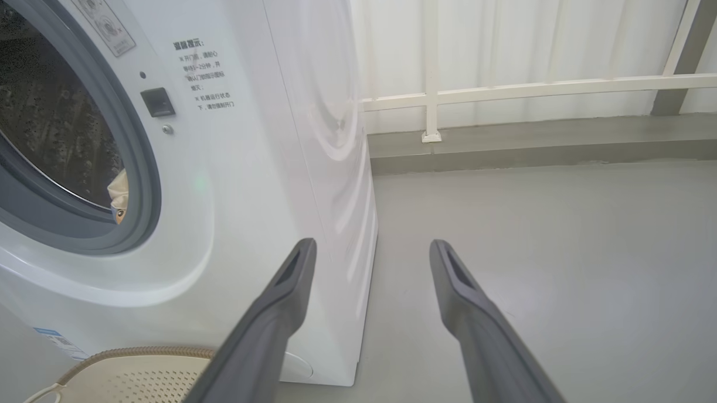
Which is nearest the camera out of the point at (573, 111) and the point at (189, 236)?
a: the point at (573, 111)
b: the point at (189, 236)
b
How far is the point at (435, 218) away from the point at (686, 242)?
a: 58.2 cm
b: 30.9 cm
a
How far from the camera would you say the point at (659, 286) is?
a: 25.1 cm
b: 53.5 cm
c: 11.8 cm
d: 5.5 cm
b
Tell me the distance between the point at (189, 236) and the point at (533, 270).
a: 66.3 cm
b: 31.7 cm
a
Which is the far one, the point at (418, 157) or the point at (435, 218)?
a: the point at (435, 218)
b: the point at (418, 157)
b
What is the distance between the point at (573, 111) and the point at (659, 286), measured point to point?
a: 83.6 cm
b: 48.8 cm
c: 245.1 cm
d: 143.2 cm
a
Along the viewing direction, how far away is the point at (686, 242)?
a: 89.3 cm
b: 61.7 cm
b
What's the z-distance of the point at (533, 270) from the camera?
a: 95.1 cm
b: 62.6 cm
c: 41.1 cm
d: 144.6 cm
b
